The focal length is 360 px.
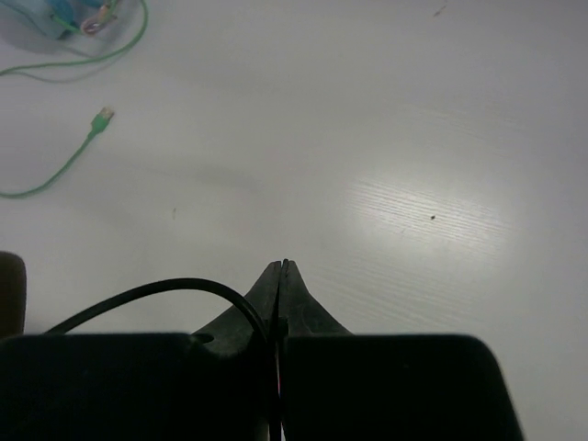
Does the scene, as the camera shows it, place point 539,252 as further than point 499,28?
No

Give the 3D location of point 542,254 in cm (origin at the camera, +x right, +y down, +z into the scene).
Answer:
(24.2, 3.0, 35.2)

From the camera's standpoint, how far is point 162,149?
42.2 centimetres

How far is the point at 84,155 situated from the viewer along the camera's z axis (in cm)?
43.2

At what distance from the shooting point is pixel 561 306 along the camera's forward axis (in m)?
0.34

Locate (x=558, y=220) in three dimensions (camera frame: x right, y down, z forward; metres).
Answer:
(0.261, -0.003, 0.358)

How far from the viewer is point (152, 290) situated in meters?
0.39

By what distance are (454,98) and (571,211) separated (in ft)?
0.54

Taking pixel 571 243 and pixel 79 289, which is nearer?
pixel 571 243

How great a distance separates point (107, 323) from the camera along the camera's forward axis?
38.7 centimetres

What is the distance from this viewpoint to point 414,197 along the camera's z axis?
1.240 feet

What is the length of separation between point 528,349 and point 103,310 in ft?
1.41

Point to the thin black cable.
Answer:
(138,293)

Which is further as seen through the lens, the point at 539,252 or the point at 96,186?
the point at 96,186

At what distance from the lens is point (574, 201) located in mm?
359

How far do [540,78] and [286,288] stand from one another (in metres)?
0.43

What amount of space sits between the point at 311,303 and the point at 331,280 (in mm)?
276

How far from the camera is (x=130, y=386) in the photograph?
1.20 inches
